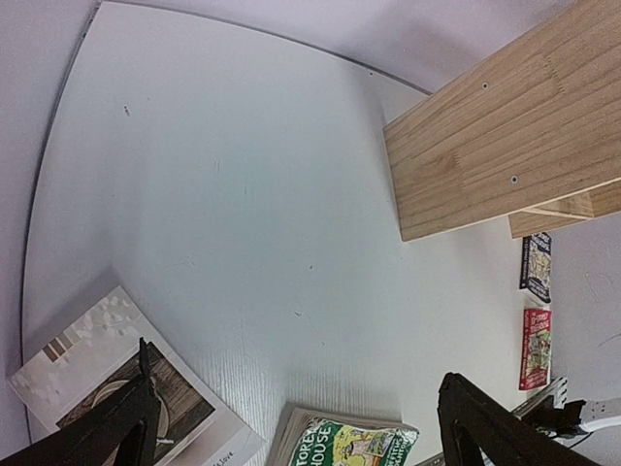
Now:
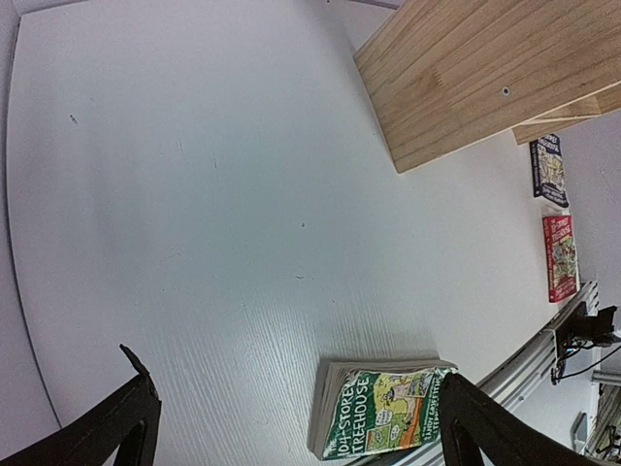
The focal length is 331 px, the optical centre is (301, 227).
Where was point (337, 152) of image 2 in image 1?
[353, 210]
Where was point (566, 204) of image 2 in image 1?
[548, 300]
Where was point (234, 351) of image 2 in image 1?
[221, 368]
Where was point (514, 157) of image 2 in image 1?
[507, 250]
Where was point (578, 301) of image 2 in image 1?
[546, 394]
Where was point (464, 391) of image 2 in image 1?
on the gripper
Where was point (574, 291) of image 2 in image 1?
[544, 384]
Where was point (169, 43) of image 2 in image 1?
[228, 71]
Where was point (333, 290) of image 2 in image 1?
[325, 333]
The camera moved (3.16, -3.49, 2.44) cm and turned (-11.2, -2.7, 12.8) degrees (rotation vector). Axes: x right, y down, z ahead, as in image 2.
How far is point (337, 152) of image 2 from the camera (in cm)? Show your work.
In image 1: (353, 210)
Lens distortion: small
With the camera's turn undone = (353, 210) rotated by (11.2, 2.7, -12.8) degrees = (358, 130)
Parallax in y = 130 - 152 = -22 px
Pixels from centre = 130 - 227 = -97 px
Depth = (focal length * move down - pixels from centre * move ahead) / parallax = (331 * (-3.49) - (-97) * 2.44) / (-22) = (-1155.19 - (-236.68)) / (-22) = -918.51 / (-22) = 41.8 cm
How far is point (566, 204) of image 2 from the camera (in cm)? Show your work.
In image 1: (548, 300)
Lens distortion: too large to triangulate
Depth: about 62.6 cm
